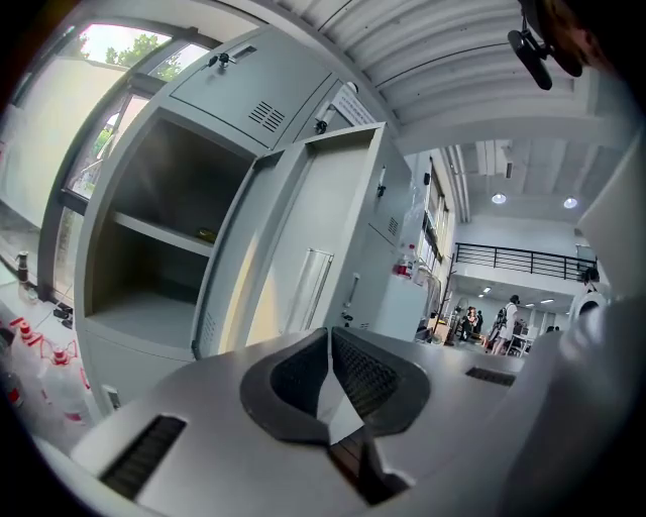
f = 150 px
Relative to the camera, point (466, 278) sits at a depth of 4220 mm.
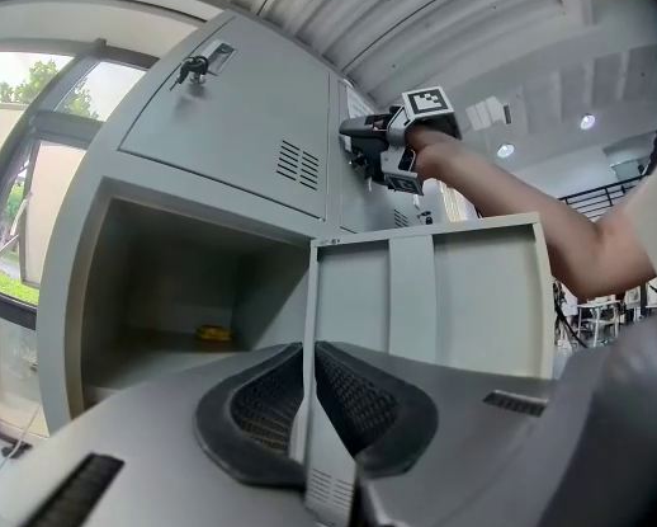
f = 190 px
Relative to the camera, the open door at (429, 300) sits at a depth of 175 mm.
